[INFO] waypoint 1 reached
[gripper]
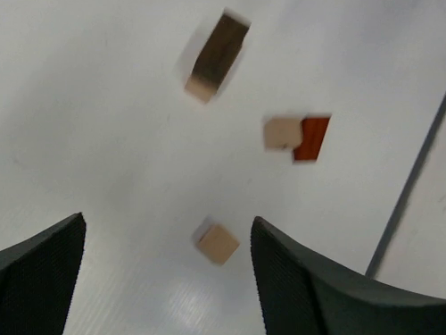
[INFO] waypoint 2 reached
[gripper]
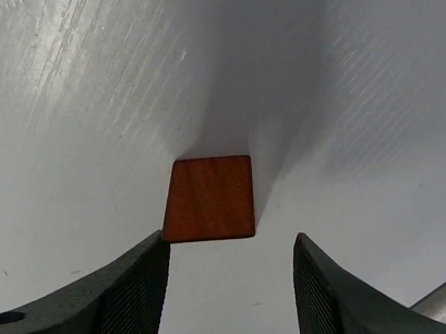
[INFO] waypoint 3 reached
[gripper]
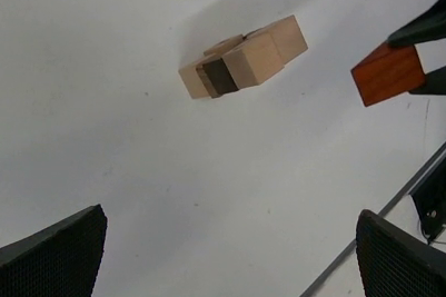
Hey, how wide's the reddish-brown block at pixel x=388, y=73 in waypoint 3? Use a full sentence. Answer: From the image, the width of the reddish-brown block at pixel x=388, y=73 in waypoint 3 is estimated at 4 centimetres.
